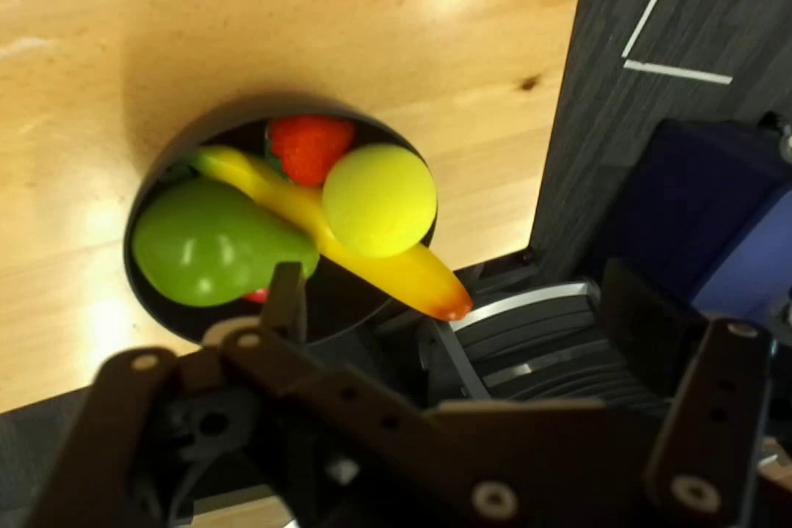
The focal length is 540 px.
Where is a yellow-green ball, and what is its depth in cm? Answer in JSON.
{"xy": [381, 200], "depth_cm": 28.0}
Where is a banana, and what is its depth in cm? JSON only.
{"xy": [300, 209], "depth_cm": 30.5}
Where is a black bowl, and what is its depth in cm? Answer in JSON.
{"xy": [342, 304], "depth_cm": 34.6}
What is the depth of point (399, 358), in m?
1.66
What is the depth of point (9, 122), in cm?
26.6
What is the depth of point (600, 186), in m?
1.97
